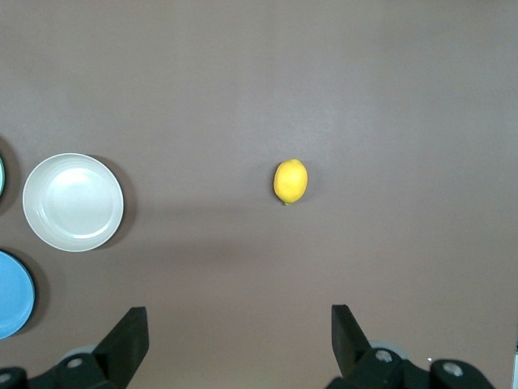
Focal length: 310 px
Query: Is the gripper to the left of the lemon in the image? Yes or no?
Result: Yes.
Query: if the hand moves 20 centimeters straight ahead, does it still fall short of the lemon
Yes or no?
Result: Yes.
